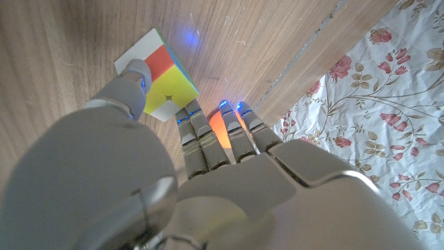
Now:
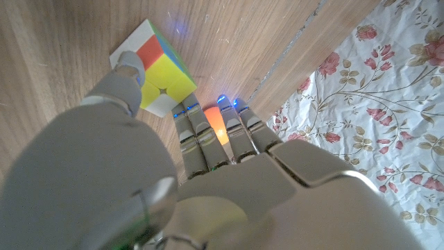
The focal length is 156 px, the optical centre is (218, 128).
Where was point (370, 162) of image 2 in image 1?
[382, 169]
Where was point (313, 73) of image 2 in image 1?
[324, 76]
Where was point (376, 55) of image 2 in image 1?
[391, 59]
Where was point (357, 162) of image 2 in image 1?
[369, 168]
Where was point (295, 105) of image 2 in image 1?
[304, 109]
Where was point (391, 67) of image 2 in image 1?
[407, 71]
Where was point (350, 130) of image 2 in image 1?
[362, 135]
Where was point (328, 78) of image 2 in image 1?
[339, 81]
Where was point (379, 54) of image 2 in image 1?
[394, 58]
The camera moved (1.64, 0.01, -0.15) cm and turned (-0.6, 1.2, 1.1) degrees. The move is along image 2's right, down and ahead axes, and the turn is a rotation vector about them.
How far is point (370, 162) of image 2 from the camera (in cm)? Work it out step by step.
Same point in image 1: (382, 169)
Lens distortion: small
Corrected for the turn = (382, 169) rotated by (0.6, -1.2, -1.1) degrees = (376, 163)
Disparity in x = 376 - 370 = 6 px, too small to triangulate
Depth by eye ≈ 43.8 cm
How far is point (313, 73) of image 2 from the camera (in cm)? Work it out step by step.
Same point in image 1: (324, 76)
Lens distortion: small
Corrected for the turn = (324, 76) rotated by (0.6, -1.2, -1.1) degrees = (319, 73)
Disparity in x = 319 - 313 = 6 px, too small to triangulate
Depth by eye ≈ 51.2 cm
